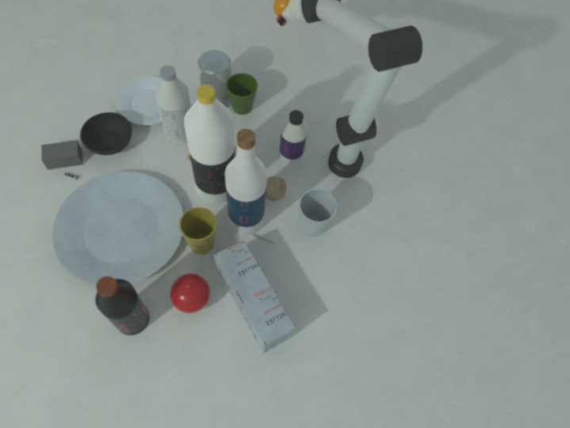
Pick the farther one: the bottle at pixel column 246, row 187 or the can at pixel column 215, row 72. Answer in JSON.
Answer:
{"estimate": "can"}
Pick the farther one: pixel column 57, row 230 or pixel column 137, row 94. Answer in JSON.
Answer:
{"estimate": "pixel column 137, row 94"}
how far the can at pixel column 215, row 72 from the bowl at pixel column 106, row 133
Answer in cm. Round it. Answer in JSON.
Answer:
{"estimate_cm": 29}
How far is the cup at pixel column 198, row 229 from where the picture was taken, in cm? Round it. Answer in JSON.
Answer:
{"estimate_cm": 101}
Depth order question: does pixel column 252, row 310 come after pixel column 130, row 192 going away from the camera? Answer in JSON.
Answer:
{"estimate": false}
pixel column 146, row 269 further from lens than the bowl at pixel column 106, row 133
Answer in JSON.
Answer:
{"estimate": false}
What's the z-distance of pixel column 280, row 255 from the camera, in cm? Round it. Answer in JSON.
Answer:
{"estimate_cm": 102}
